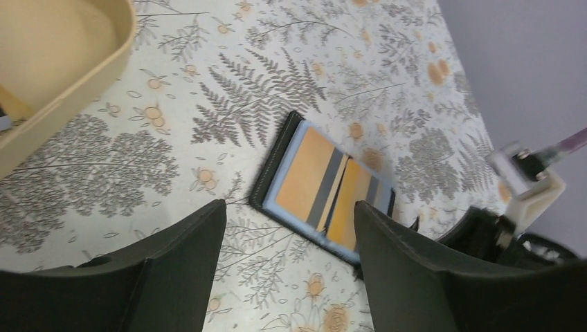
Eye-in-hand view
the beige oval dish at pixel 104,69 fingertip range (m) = 0.134
